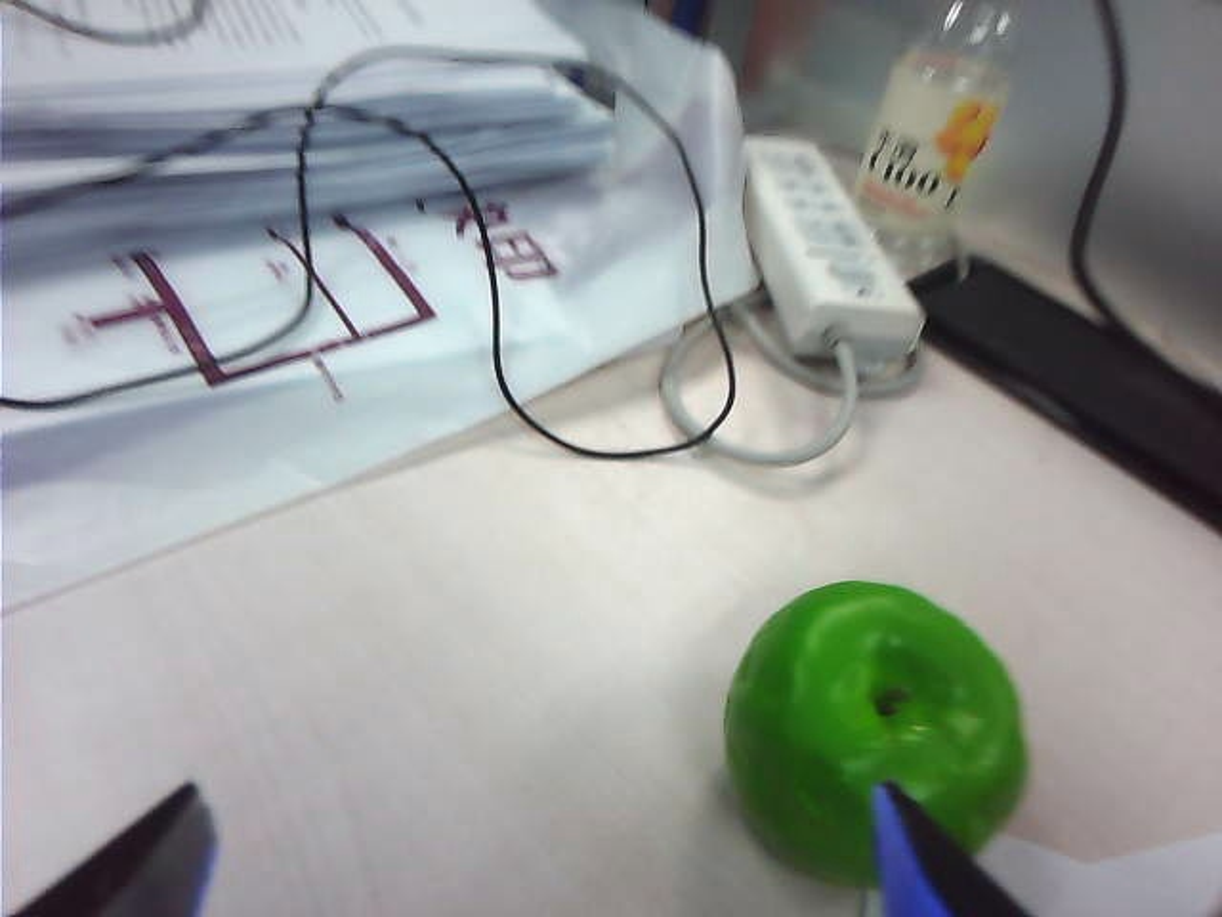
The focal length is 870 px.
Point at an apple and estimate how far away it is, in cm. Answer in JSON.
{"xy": [862, 738], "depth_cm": 21.4}
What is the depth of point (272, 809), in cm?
24.4
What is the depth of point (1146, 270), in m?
0.518
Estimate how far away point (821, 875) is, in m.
0.232
